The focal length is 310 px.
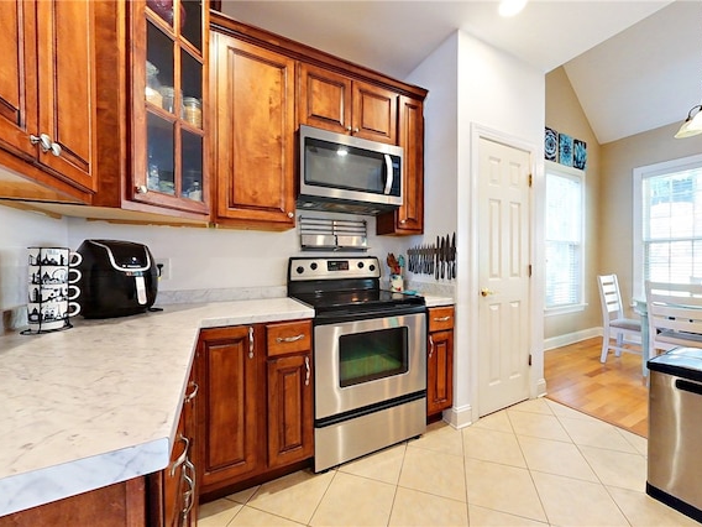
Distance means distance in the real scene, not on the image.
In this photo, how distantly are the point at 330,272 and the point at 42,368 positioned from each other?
1632 millimetres

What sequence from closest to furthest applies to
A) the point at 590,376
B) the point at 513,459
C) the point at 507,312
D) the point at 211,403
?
the point at 211,403 < the point at 513,459 < the point at 507,312 < the point at 590,376

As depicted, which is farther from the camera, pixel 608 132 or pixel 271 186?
pixel 608 132

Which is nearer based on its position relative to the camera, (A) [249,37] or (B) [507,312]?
(A) [249,37]

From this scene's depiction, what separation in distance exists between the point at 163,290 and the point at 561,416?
2.85 meters

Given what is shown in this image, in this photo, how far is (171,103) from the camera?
1.40 meters

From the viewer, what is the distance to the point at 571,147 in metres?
3.92

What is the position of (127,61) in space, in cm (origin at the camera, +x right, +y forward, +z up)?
(-84, 118, 76)

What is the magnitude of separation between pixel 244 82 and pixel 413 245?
5.26 ft

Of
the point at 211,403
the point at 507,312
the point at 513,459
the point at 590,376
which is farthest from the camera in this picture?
the point at 590,376

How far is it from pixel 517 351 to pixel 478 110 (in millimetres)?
1842

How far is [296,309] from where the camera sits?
1.64 metres

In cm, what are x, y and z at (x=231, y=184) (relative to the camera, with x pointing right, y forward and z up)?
(-67, 176, 44)

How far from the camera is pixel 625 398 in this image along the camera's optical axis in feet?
7.95

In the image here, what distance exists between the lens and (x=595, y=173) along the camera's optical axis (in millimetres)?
4241

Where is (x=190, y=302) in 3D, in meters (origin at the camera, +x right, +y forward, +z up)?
(-0.97, 1.91, -0.24)

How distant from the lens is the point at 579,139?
402 centimetres

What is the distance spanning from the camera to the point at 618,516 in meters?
1.34

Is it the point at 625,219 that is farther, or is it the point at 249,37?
the point at 625,219

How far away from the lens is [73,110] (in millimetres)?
960

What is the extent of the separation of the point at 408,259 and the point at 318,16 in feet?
5.91

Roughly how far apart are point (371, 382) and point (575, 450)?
1.30 m

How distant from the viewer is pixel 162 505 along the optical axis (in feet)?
1.78
